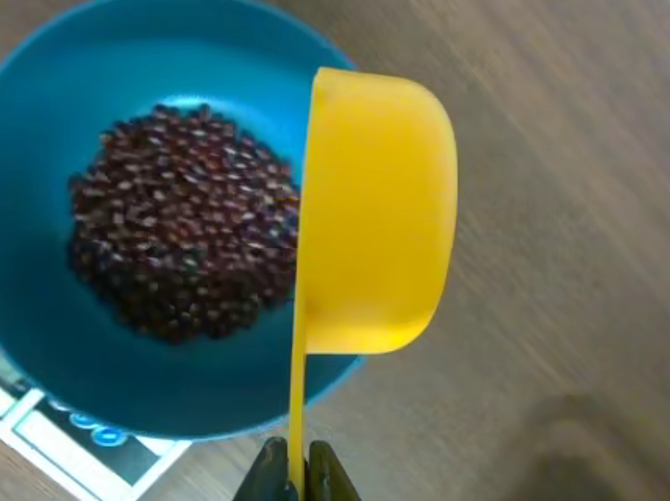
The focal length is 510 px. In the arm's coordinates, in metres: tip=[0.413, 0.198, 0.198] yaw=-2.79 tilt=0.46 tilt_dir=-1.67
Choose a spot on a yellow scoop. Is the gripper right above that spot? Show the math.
Yellow scoop: pixel (378, 198)
Where the gripper would land: (236, 343)
Gap right in the image ≈ 0.015 m
Gap up in the image ≈ 0.050 m
Image right, in the arm's axes = (cos(yaw), sin(yaw)) = (cos(-2.79), sin(-2.79)) = (-0.939, -0.344)
Image up, in the arm's axes = (-sin(yaw), cos(yaw)) = (0.344, -0.939)
Move = gap right · image right + gap up · image up = 0.015 · (-0.939, -0.344) + 0.050 · (0.344, -0.939) = (0.003, -0.052) m
New position = tip + move = (0.413, 0.198) + (0.003, -0.052) = (0.416, 0.146) m
Length of the move = √(0.003² + (-0.052)²) = 0.052 m
Lined up (within 0.02 m)? 0.052 ≥ 0.02, so no
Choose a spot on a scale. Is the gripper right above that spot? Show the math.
Scale: pixel (105, 464)
Where the gripper would land: (236, 343)
Gap right in the image ≈ -0.067 m
Gap up in the image ≈ -0.067 m
Image right, in the arm's axes = (cos(yaw), sin(yaw)) = (cos(-2.79), sin(-2.79)) = (-0.939, -0.344)
Image up, in the arm's axes = (-sin(yaw), cos(yaw)) = (0.344, -0.939)
Move = gap right · image right + gap up · image up = -0.067 · (-0.939, -0.344) + (-0.067) · (0.344, -0.939) = (0.040, 0.086) m
New position = tip + move = (0.413, 0.198) + (0.040, 0.086) = (0.453, 0.284) m
Length of the move = √(0.040² + 0.086²) = 0.095 m
Lined up (within 0.02 m)? 0.095 ≥ 0.02, so no
